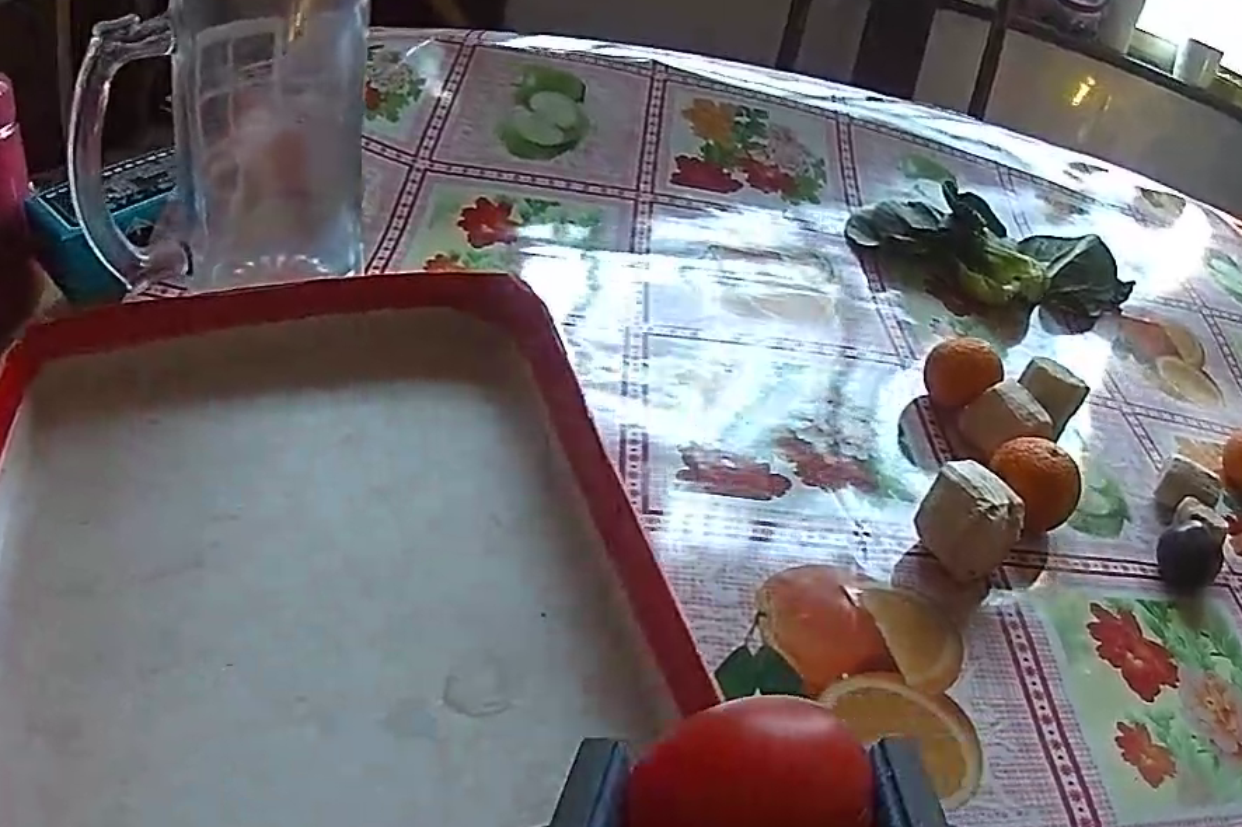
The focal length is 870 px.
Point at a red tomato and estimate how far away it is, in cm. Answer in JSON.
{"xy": [753, 806], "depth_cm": 10.4}
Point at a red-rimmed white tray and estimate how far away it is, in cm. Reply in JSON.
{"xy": [278, 603], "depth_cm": 21.8}
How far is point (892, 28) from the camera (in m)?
1.35
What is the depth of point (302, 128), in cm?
26.8
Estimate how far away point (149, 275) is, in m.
0.27
